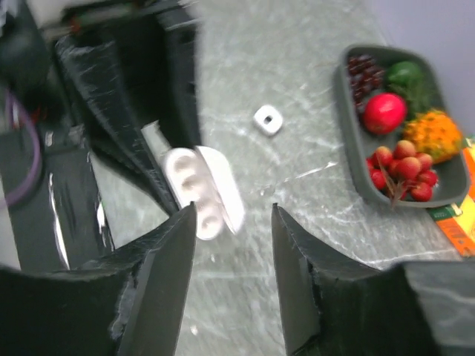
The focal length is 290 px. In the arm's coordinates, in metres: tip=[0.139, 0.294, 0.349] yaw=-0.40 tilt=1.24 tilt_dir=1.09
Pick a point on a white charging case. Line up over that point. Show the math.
White charging case: at (198, 174)
Where the gripper would land: (214, 231)
Gap right in the image ≈ -0.015 m
Gap up in the image ≈ 0.033 m
Image right, in the arm's axes = (cos(yaw), sin(yaw)) = (cos(-0.40), sin(-0.40)) = (0.921, -0.389)
Image up, in the arm's axes = (-sin(yaw), cos(yaw)) = (0.389, 0.921)
Move = gap right · image right + gap up · image up = -0.015 · (0.921, -0.389) + 0.033 · (0.389, 0.921) = (-0.001, 0.036) m
Target = tip + move = (0.139, 0.294) + (-0.001, 0.036) = (0.138, 0.330) m
Distance to move = √((-0.001)² + 0.036²) = 0.036 m
Lined up already (within 0.02 m)? 0.036 ≥ 0.02, so no
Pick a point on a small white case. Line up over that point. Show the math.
Small white case: at (268, 119)
Where the gripper would land: (214, 231)
Gap right in the image ≈ 0.129 m
Gap up in the image ≈ 0.259 m
Image right, in the arm's axes = (cos(yaw), sin(yaw)) = (cos(-0.40), sin(-0.40)) = (0.921, -0.389)
Image up, in the arm's axes = (-sin(yaw), cos(yaw)) = (0.389, 0.921)
Move = gap right · image right + gap up · image up = 0.129 · (0.921, -0.389) + 0.259 · (0.389, 0.921) = (0.220, 0.188) m
Target = tip + move = (0.139, 0.294) + (0.220, 0.188) = (0.359, 0.482) m
Distance to move = √(0.220² + 0.188²) = 0.289 m
Lined up already (within 0.02 m)? 0.289 ≥ 0.02, so no
